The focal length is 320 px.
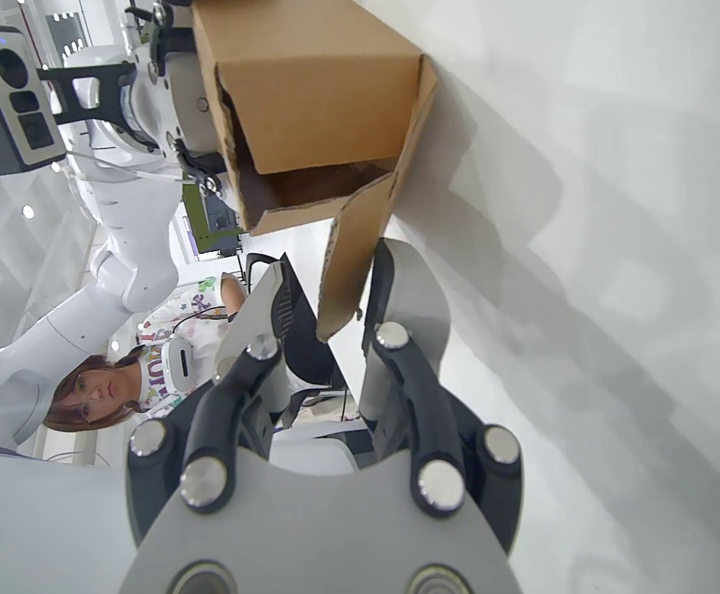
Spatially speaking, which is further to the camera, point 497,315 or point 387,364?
point 497,315

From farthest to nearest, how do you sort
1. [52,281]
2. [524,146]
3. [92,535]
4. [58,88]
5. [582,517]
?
1. [52,281]
2. [92,535]
3. [58,88]
4. [582,517]
5. [524,146]

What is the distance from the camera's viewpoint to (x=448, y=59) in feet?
0.347

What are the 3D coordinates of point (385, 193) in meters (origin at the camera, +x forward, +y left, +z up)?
(0.106, -0.009, 0.036)

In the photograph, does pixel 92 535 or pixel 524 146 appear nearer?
pixel 524 146

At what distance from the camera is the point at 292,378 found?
2.971ft

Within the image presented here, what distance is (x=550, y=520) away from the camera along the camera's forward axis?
134 mm

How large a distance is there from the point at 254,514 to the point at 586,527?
125mm

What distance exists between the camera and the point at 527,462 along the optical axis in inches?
5.39

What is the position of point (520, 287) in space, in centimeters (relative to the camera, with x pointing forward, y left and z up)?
(11.2, -5.6, 0.4)

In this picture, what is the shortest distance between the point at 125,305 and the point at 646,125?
599 mm

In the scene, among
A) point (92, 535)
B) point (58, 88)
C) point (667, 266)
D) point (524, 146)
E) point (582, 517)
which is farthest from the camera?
point (92, 535)

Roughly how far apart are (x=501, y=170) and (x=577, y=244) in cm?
3.4

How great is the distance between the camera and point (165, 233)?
0.419 meters

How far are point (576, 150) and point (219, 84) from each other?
109mm

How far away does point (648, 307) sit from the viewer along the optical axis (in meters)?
0.077

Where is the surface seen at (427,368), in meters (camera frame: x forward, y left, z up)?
(0.081, -0.017, -0.017)

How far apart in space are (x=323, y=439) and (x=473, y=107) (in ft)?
1.795

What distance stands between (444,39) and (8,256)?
19.339 ft

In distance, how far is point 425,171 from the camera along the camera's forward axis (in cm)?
14.0

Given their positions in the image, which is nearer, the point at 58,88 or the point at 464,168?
the point at 464,168

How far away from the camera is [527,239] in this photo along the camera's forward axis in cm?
10.3

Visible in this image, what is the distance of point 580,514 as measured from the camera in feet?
0.385
